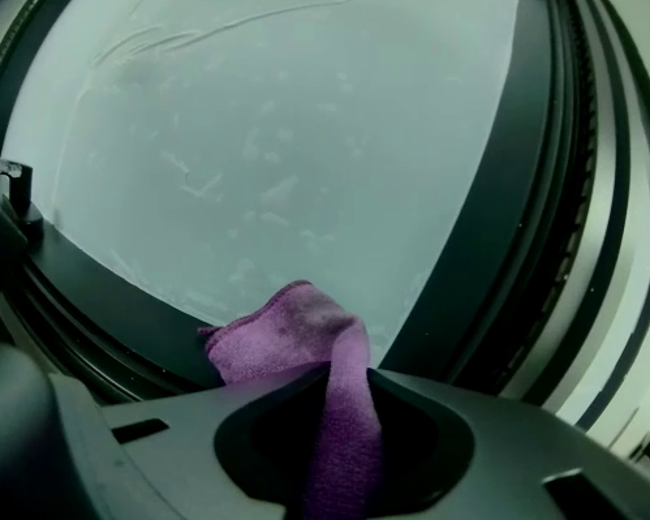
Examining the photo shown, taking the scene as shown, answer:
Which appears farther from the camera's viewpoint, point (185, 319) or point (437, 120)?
point (185, 319)

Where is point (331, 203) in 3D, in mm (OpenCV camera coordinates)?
(4, -36, 126)

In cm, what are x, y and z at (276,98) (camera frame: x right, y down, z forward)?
(-3.5, -10.6, 11.1)

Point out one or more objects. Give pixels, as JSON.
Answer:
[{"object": "black upright post", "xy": [499, 200]}, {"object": "purple microfibre cloth", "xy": [351, 416]}]

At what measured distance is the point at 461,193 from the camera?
0.126 m

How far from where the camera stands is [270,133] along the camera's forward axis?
116mm

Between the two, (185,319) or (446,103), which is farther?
(185,319)

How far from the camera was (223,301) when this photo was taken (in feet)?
0.452

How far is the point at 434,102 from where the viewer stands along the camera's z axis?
111 mm

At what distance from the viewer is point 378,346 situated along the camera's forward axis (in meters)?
0.149

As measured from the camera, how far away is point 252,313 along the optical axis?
5.49 inches

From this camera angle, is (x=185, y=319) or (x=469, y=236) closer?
(x=469, y=236)

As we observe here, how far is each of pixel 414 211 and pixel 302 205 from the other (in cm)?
7.7

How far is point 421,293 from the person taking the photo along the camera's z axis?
13.2 cm

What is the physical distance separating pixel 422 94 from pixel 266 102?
4.33 inches

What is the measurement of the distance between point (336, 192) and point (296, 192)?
0.026m

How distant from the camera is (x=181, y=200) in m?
0.122

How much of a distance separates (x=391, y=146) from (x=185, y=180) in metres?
0.141
